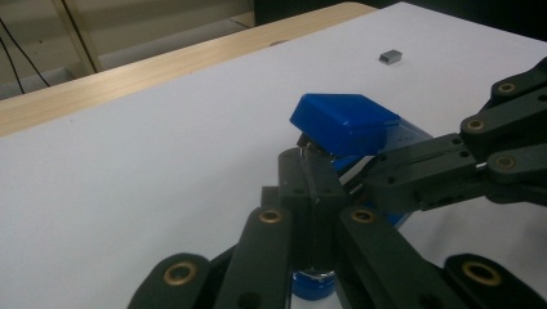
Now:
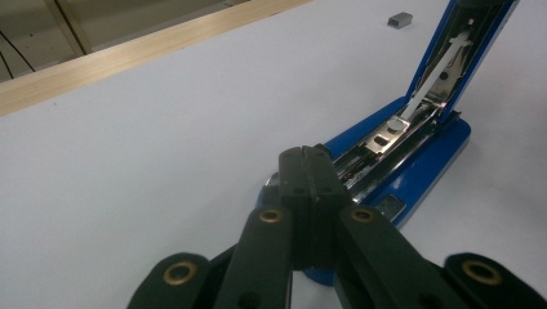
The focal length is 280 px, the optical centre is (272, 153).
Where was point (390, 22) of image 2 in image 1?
[381, 58]
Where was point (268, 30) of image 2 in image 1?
[270, 59]
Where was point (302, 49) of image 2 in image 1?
[300, 80]
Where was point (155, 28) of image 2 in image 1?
[161, 41]
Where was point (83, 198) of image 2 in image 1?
[95, 211]
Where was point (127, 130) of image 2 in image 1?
[136, 149]
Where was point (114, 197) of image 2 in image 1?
[123, 211]
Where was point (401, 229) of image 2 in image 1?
hidden
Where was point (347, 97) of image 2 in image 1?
hidden
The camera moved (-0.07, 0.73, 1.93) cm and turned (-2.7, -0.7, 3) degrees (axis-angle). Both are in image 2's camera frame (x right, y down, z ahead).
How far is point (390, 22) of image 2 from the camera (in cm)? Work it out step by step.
In image 1: (381, 58)
Lens distortion: small
Corrected for the turn = (381, 58) rotated by (2.7, 0.7, -3) degrees = (381, 37)
Shift in y = 37 - 22 = 15 px
Pixels from centre = 37 - 153 = -116 px
Depth = (focal length * move down - pixels from centre * move ahead) / shift = (280 * 0.73 - (-116) * 1.93) / 15 = (204.4 - (-223.88)) / 15 = 428.28 / 15 = 28.6 cm
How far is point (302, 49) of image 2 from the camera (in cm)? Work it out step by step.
In image 1: (300, 80)
Lens distortion: small
Corrected for the turn = (300, 80) rotated by (2.7, 0.7, -3) degrees = (300, 64)
Shift in y = 64 - 49 = 15 px
Pixels from centre = 64 - 153 = -89 px
Depth = (focal length * move down - pixels from centre * move ahead) / shift = (280 * 0.73 - (-89) * 1.93) / 15 = (204.4 - (-171.77)) / 15 = 376.17 / 15 = 25.1 cm
